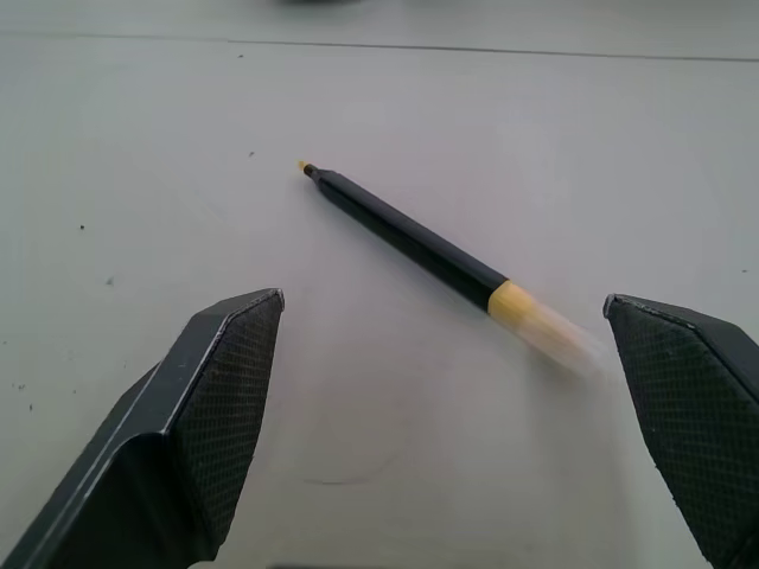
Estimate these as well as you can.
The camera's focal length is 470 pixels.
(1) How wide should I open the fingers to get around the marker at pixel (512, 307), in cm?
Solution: 1.1 centimetres
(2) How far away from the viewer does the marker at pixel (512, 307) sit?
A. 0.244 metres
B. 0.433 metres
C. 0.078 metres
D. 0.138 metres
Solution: D
